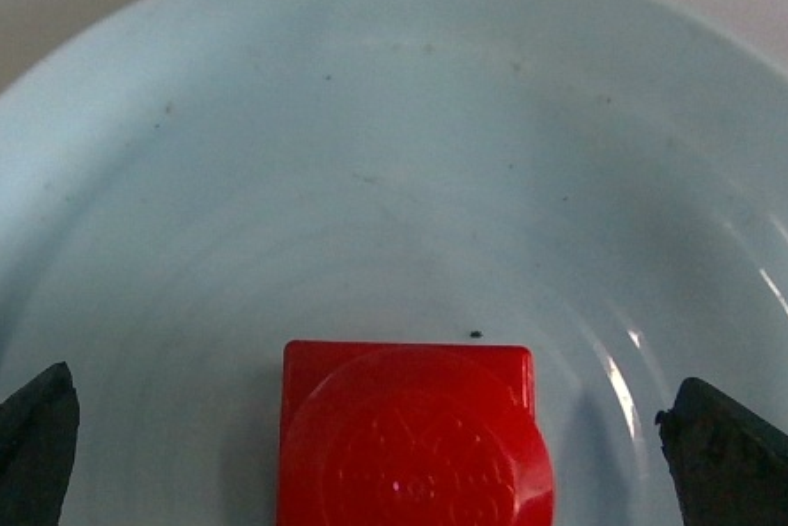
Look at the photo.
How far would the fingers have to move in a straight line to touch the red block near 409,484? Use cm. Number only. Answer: 2.9
